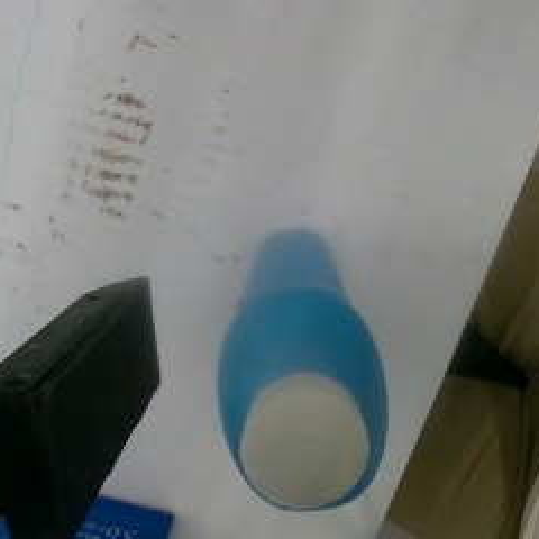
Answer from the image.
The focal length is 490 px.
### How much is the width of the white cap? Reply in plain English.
Probably around 31 mm.

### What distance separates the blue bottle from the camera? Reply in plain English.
123 mm from the camera.

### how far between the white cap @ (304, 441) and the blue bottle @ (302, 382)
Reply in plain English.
I'd say 14 mm.

